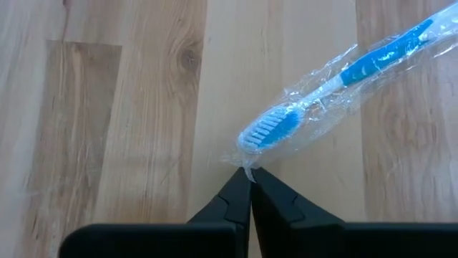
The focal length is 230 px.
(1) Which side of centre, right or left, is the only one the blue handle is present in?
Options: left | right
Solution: right
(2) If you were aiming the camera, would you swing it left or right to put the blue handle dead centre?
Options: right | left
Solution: right
